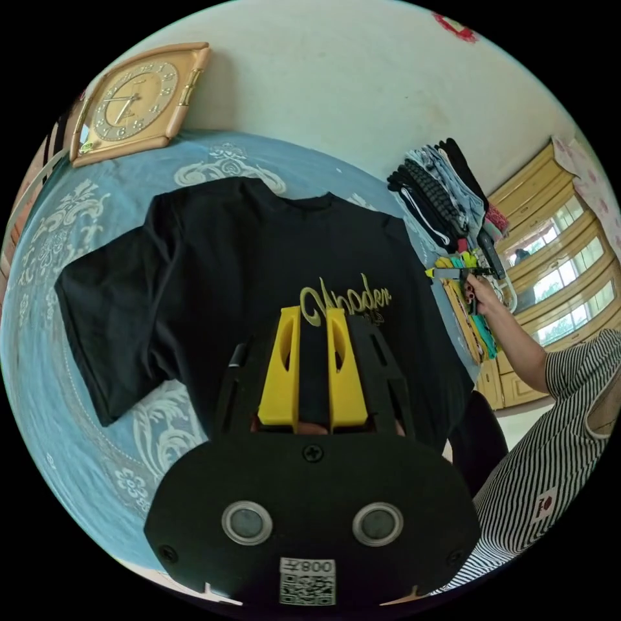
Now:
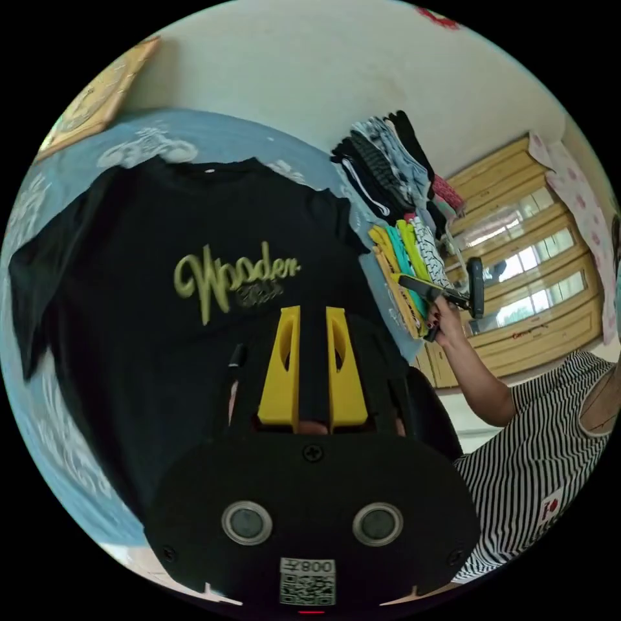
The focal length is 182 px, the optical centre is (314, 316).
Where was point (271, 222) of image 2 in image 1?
[367, 256]
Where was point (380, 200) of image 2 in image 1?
[441, 230]
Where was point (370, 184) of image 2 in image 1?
[430, 214]
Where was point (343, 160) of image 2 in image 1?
[402, 189]
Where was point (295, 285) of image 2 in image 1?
[393, 317]
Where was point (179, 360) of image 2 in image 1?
[310, 390]
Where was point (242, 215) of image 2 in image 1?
[344, 249]
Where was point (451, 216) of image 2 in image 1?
[497, 237]
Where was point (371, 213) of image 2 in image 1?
[434, 243]
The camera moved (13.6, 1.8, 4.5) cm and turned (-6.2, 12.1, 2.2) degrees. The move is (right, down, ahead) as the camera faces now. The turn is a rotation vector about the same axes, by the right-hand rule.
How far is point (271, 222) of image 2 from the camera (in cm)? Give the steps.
Same point in image 1: (367, 256)
Lens distortion: too large to triangulate
Depth ≈ 39.2 cm
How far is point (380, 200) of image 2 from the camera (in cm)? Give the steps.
Same point in image 1: (441, 230)
Lens distortion: too large to triangulate
Depth ≈ 72.9 cm
